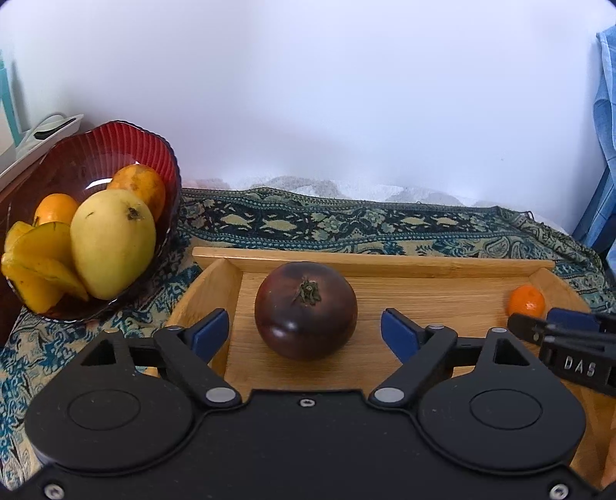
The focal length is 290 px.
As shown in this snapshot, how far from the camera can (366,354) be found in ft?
0.604

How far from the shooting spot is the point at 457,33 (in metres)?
0.269

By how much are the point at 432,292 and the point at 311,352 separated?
0.416 feet

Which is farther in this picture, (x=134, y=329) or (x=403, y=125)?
(x=403, y=125)

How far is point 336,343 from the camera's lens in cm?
16.7

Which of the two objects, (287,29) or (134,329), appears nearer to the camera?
(134,329)

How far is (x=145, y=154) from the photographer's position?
0.825ft

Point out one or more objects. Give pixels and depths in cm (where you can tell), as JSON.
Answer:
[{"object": "yellow mango", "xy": [112, 242], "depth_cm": 16.9}, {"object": "dark purple round fruit", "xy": [305, 309], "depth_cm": 16.2}, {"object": "red glass bowl", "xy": [127, 144]}, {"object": "wooden tray", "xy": [423, 287], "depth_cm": 23.2}]

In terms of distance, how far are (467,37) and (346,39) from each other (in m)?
0.172

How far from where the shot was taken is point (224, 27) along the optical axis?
0.923 ft

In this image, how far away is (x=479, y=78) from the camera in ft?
1.006

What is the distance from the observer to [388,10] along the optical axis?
0.861 feet

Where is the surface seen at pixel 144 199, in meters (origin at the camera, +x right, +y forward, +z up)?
(-0.146, 0.229, 0.039)

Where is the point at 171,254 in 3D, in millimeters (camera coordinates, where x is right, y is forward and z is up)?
(-132, 261, -12)

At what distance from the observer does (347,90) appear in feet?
1.118

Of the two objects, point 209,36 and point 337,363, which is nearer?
point 337,363

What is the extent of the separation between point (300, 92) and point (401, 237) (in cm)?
22.7

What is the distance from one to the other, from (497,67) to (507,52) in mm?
34
